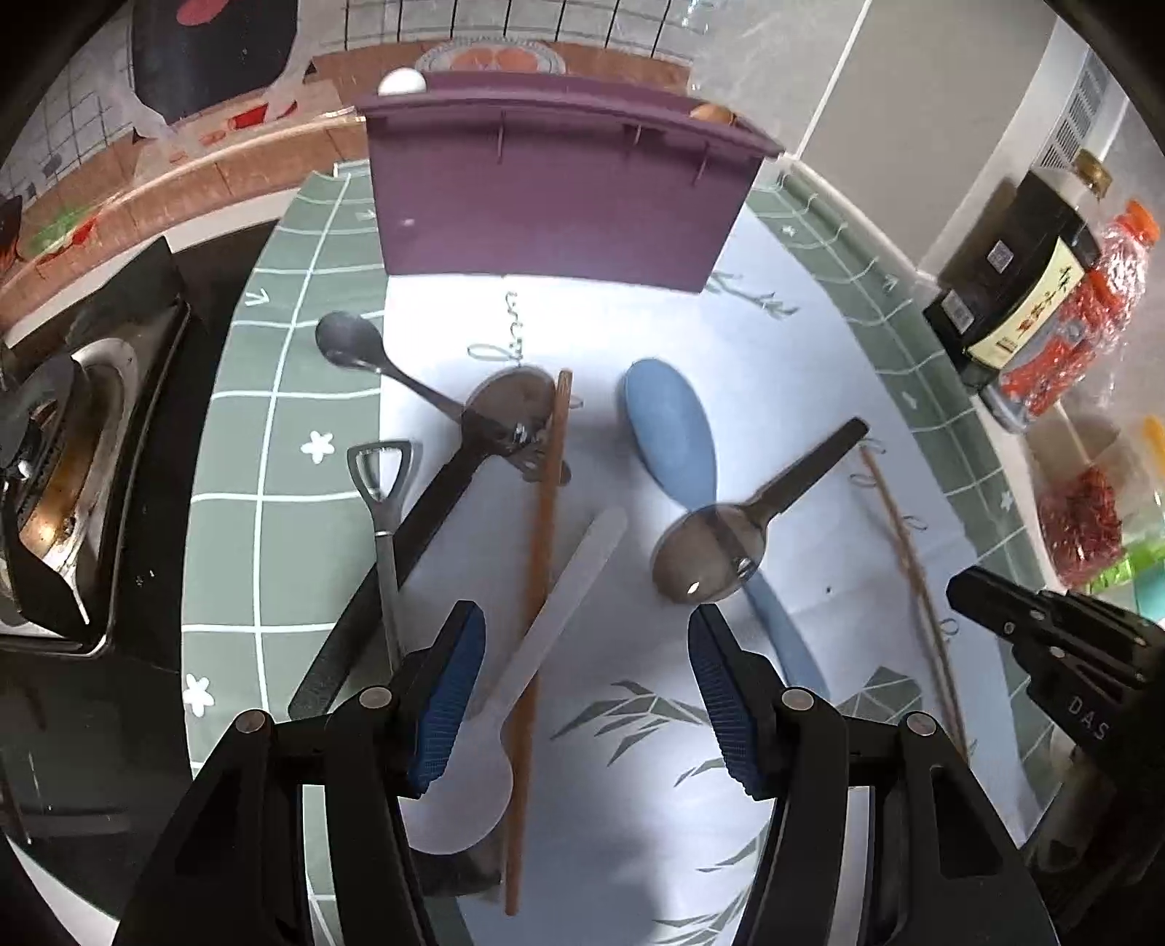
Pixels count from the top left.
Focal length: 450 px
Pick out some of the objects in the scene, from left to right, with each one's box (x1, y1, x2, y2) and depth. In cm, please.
- black spoon: [315, 311, 465, 424], 17.7 cm
- purple plastic bin: [358, 72, 781, 292], 16.0 cm
- white plastic spoon: [400, 508, 628, 854], 10.1 cm
- wooden chopstick: [505, 370, 572, 916], 12.4 cm
- blue spoon: [621, 359, 829, 699], 16.8 cm
- dark translucent ladle: [652, 418, 868, 605], 16.1 cm

